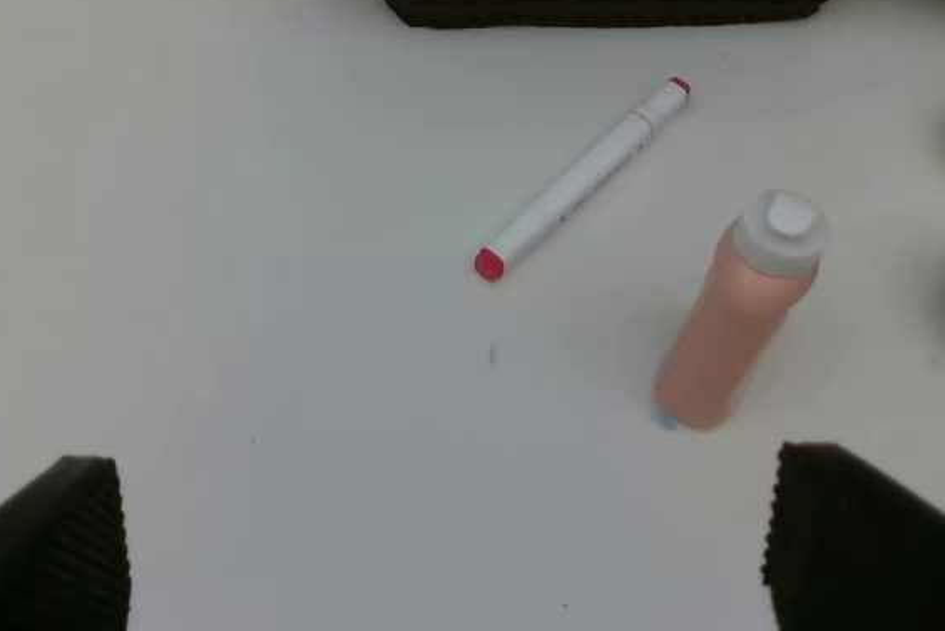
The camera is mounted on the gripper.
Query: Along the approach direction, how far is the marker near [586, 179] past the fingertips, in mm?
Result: 329 millimetres
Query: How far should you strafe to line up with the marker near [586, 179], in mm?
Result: Right 74 millimetres
